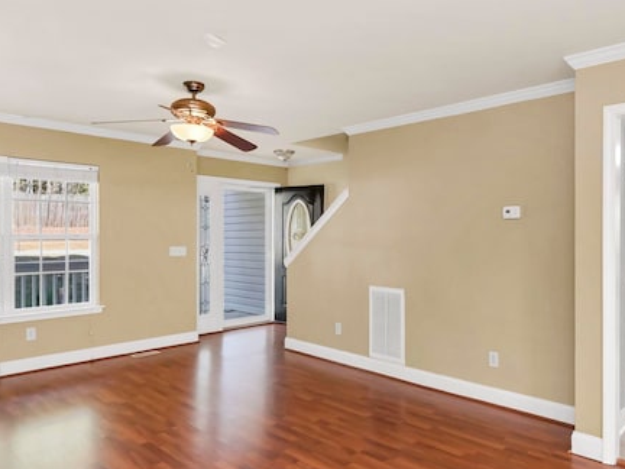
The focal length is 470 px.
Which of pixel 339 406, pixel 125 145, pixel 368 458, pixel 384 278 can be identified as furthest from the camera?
pixel 125 145

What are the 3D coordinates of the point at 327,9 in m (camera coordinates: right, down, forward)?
(0.08, -1.19, 2.51)

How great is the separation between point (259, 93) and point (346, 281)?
90.6 inches

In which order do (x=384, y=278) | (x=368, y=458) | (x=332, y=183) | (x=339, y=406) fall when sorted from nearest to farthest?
(x=368, y=458) → (x=339, y=406) → (x=384, y=278) → (x=332, y=183)

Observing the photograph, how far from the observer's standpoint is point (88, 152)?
5.47m

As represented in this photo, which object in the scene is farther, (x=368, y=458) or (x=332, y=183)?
(x=332, y=183)

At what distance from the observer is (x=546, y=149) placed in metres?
3.64

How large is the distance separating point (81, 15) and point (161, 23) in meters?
0.40

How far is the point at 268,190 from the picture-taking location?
7.71 metres

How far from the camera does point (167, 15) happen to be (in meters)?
2.62

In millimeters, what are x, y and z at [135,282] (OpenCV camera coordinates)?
(-2120, 584, 5844)

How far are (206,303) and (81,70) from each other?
3.99 metres

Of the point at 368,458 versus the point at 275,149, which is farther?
the point at 275,149

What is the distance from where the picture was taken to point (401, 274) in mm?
4699

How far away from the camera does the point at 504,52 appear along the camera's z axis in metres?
3.00

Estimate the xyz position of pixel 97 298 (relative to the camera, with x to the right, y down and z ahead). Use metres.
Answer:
(-2.44, 0.74, 5.58)

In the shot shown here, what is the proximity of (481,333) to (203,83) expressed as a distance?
3.10 m

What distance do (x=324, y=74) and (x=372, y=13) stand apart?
0.99 meters

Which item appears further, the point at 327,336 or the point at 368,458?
the point at 327,336

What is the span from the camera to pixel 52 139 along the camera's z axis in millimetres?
5225

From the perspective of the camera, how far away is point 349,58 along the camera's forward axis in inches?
125

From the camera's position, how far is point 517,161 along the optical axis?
3817 mm

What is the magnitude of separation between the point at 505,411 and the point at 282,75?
126 inches
